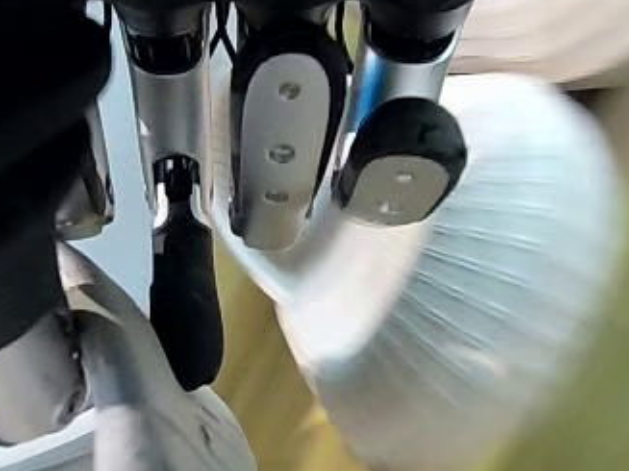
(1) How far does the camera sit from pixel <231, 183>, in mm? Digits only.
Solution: 122
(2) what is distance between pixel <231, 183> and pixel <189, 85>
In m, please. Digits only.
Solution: 0.024
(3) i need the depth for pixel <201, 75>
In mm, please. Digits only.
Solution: 105
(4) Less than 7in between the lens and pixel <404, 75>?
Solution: Yes
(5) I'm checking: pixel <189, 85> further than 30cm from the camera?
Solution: No
